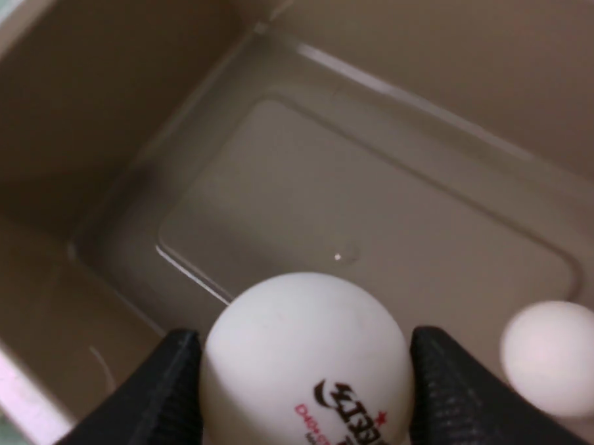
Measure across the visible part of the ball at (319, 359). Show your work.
Actual size: about 3.7 cm
Edges: (202, 359), (410, 359)
Size in pixels = 410 - 202 = 208 px
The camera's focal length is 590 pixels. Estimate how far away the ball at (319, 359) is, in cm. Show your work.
Distance = focal length * actual size / size in pixels = 590 * 3.7 / 208 = 10.5 cm
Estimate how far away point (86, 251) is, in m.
0.305
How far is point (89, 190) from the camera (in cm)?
30.2
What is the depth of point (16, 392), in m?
0.182
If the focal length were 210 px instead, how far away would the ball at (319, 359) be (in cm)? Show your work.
Distance = focal length * actual size / size in pixels = 210 * 3.7 / 208 = 3.7 cm
